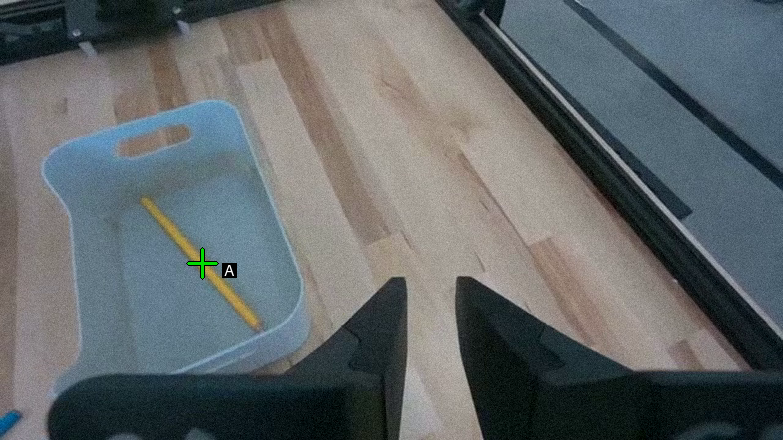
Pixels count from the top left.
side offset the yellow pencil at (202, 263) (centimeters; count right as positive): -16.5
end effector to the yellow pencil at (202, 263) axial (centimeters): 19.1
